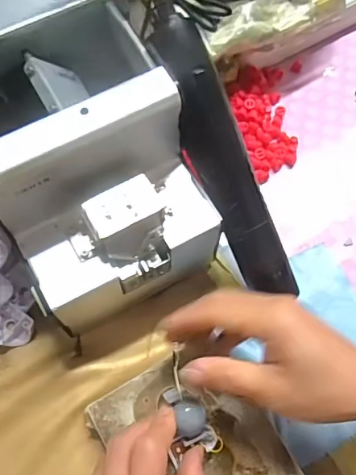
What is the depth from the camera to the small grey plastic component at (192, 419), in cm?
30.4
